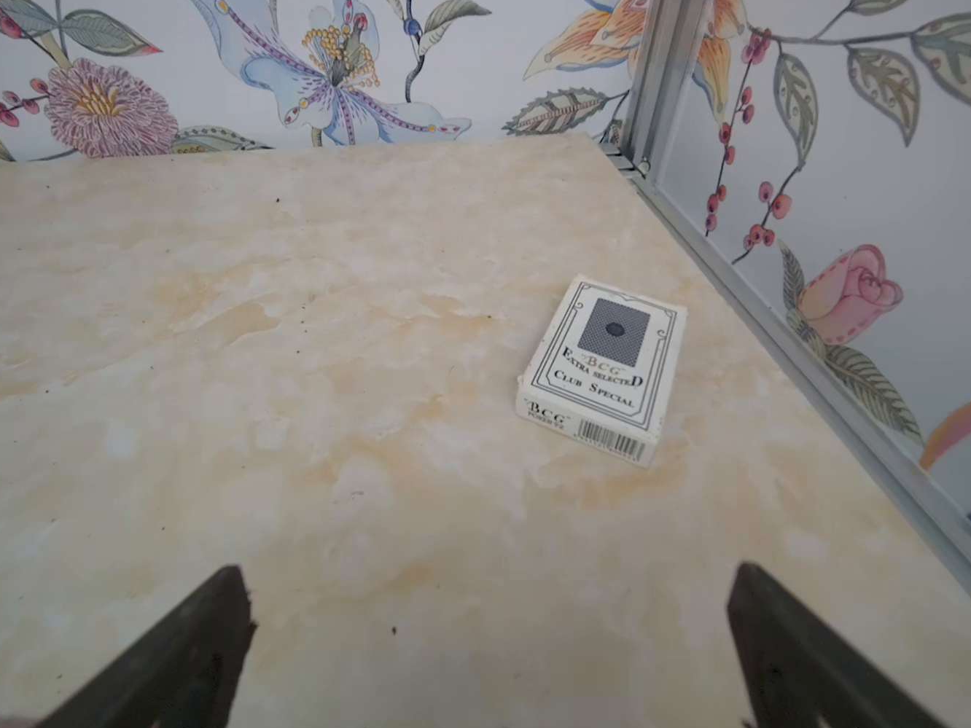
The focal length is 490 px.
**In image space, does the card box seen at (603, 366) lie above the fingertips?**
Yes.

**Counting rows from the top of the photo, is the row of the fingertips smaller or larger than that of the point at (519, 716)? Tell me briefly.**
The row number is smaller for the fingertips.

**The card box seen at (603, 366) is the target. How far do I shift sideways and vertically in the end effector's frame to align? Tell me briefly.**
You'd move 55 mm right and 36 mm down.

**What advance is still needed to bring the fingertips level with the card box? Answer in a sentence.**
Depth-wise, along the approach, the card box lies in front of the fingers by 143 mm.

